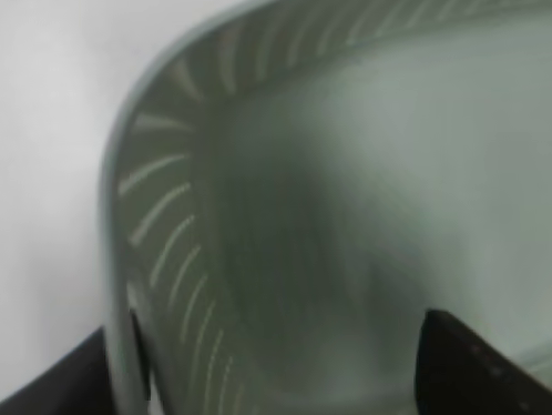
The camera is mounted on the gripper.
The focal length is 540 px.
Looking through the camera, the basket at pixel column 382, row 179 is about 8 inches away.
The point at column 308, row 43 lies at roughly 7 inches from the camera.
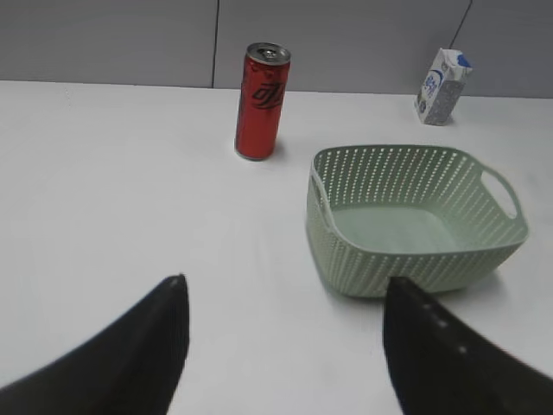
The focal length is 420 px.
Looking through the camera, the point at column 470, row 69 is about 26 inches away.
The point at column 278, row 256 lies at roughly 17 inches from the camera.
